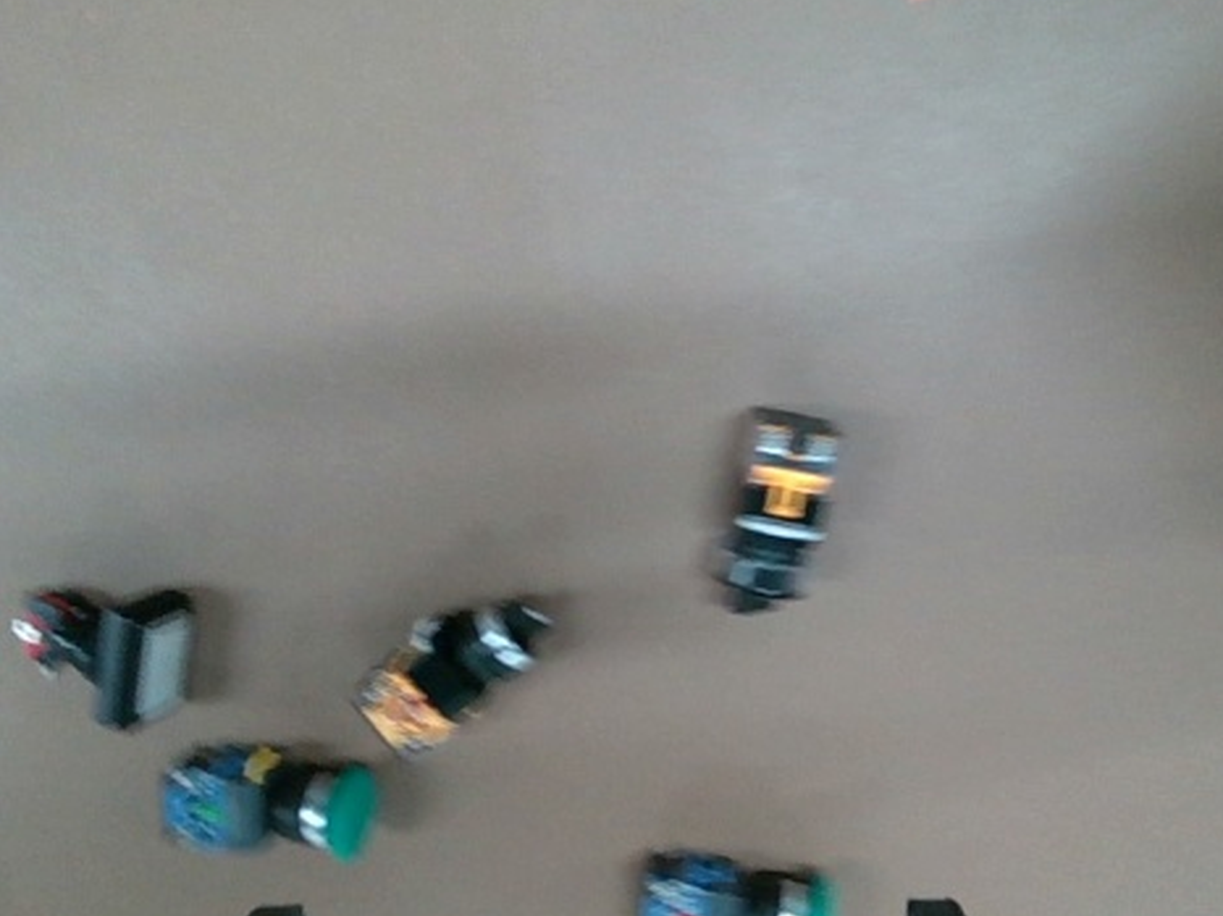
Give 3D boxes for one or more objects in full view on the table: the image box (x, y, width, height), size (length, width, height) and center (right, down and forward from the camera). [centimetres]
1. teal round cap: [323, 764, 55, 100]; [3.5, 1.6, 2.9]; [-10.6, 14.4, 41.7] cm

